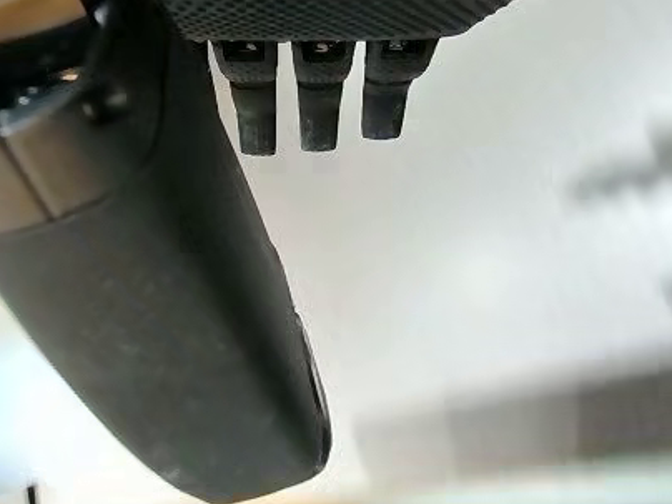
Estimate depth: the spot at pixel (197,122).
5.9 centimeters, roughly.
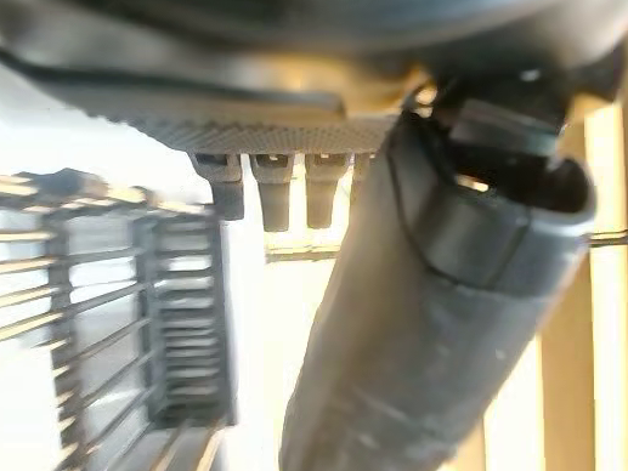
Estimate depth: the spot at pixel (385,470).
6.5 centimeters, roughly.
